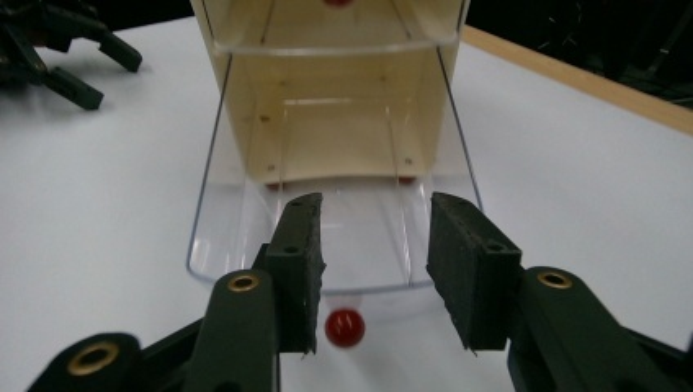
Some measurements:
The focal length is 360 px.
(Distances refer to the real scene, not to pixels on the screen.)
how far away is the spot at 532,193 from the spot at 556,82
Use a full sentence.
=> The actual distance between the spot at 556,82 and the spot at 532,193 is close to 0.186 meters.
which is nearer, the spot at 556,82 or the spot at 532,193
Use a full sentence.
=> Between the spot at 556,82 and the spot at 532,193, the one that comes first in depth is the spot at 532,193.
Length of the straight line joining the spot at 504,288 and the spot at 628,268? Use a full sentence.
=> In the real scene, the spot at 504,288 and the spot at 628,268 are separated by 0.189 meters, point to point.
